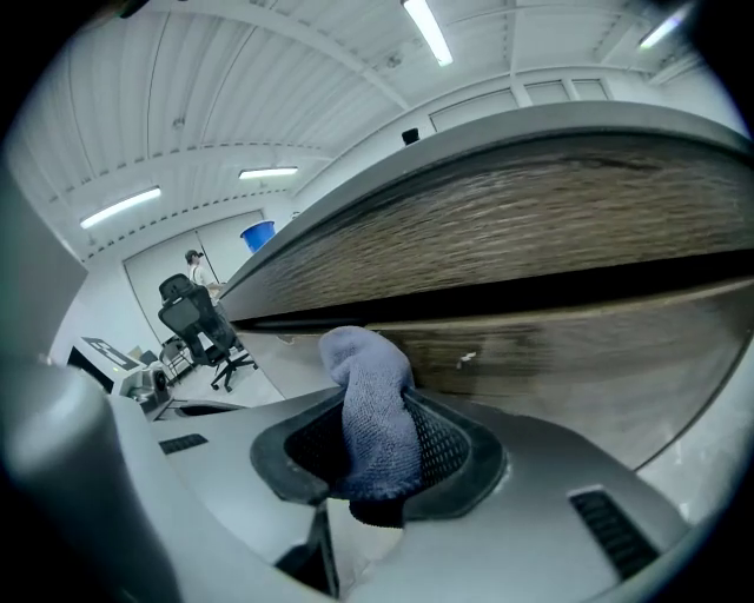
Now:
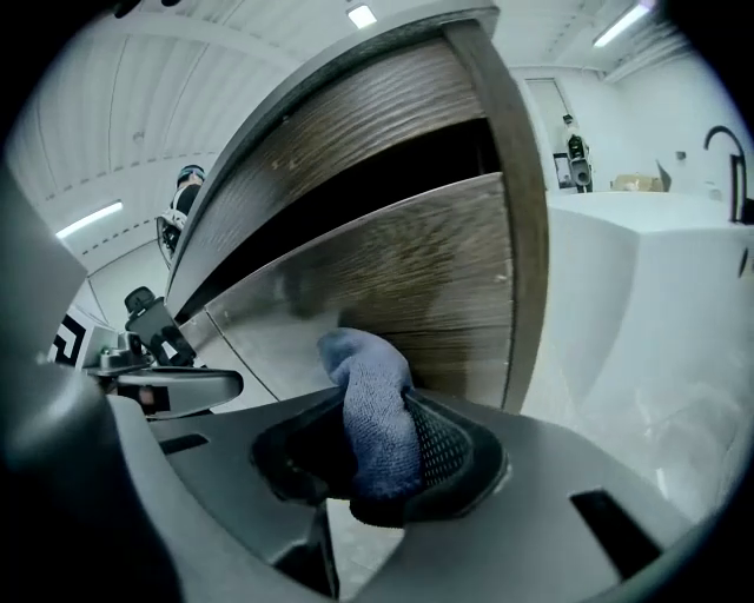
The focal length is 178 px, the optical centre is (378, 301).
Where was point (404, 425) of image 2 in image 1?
on the gripper
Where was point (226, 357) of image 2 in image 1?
hidden
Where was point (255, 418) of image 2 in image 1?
on the gripper
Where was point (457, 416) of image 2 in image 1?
on the gripper
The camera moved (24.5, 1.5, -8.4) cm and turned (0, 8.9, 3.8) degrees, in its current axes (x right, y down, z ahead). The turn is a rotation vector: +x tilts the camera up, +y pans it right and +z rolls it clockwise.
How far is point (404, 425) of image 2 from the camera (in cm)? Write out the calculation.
In image 1: it moves with the camera, so can't triangulate
Estimated depth ≈ 7.5 cm
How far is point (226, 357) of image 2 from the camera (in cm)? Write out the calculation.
In image 1: hidden, so can't triangulate
Estimated depth ≈ 28.6 cm
